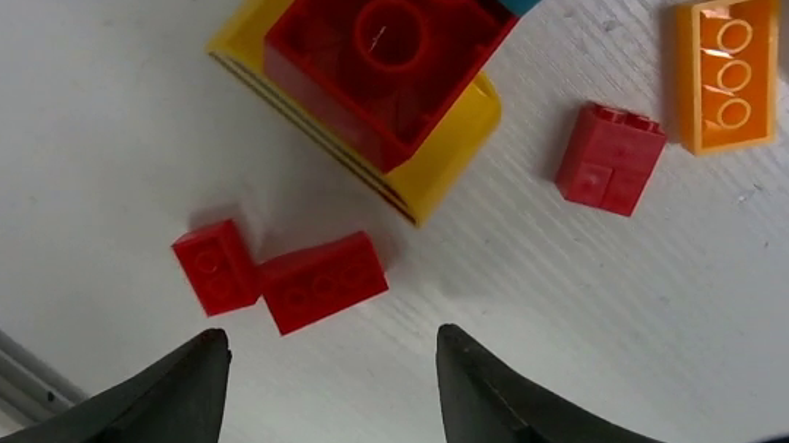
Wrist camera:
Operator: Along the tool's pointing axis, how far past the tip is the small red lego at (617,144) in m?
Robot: ~0.019 m.
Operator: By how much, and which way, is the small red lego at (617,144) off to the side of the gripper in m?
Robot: 0.063 m right.
